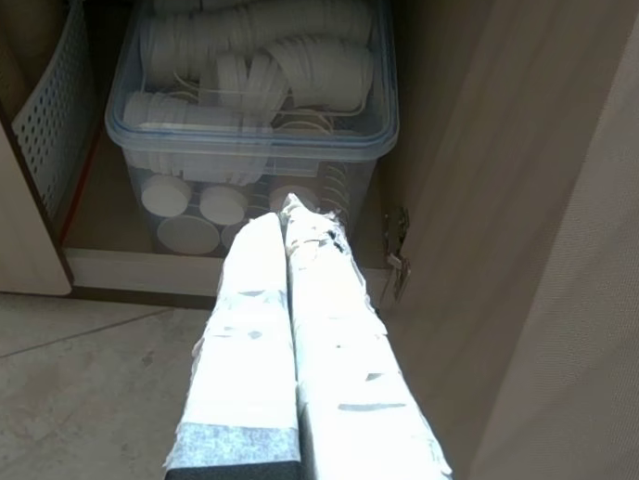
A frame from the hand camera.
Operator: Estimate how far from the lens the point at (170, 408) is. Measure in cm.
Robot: roughly 73.3 centimetres
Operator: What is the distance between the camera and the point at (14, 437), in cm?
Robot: roughly 68.3 centimetres
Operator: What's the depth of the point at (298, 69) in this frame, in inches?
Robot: roughly 27.4 inches
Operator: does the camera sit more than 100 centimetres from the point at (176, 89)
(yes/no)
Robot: no
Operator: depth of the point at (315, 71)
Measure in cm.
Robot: roughly 70.5 centimetres
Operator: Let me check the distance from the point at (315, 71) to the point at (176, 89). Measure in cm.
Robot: roughly 16.7 centimetres
